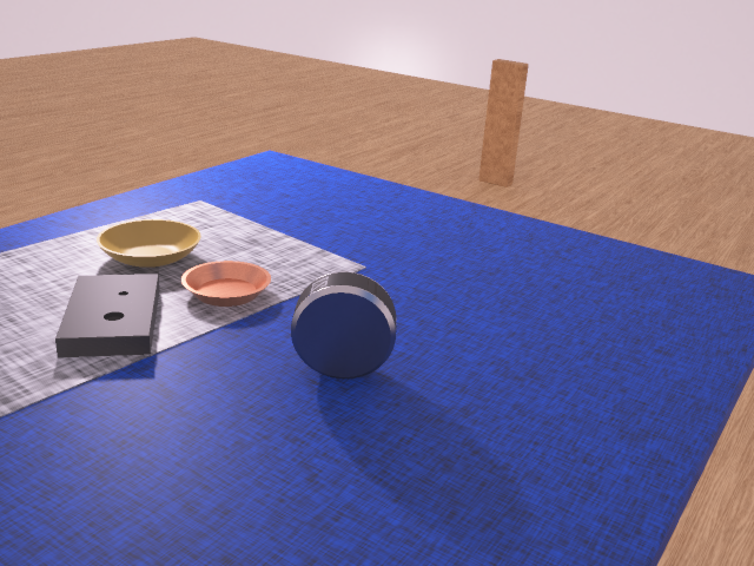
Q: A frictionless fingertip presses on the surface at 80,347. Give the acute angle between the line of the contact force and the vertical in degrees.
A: ~90 deg
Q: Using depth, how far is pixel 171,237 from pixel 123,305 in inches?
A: ~7 in
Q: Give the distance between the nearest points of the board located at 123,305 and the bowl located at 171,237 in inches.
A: ~1 in
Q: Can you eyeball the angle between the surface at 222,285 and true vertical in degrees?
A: ~90 deg
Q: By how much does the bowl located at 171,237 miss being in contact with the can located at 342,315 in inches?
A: ~8 in
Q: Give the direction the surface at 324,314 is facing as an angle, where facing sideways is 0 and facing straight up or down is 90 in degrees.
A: ~0 deg
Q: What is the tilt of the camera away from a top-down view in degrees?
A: ~65 deg
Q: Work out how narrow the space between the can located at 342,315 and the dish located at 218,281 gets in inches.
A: ~4 in
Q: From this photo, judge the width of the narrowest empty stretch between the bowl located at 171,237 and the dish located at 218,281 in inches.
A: ~1 in
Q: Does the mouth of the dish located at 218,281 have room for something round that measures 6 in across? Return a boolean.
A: False
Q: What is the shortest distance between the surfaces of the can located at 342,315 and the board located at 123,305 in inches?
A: ~5 in
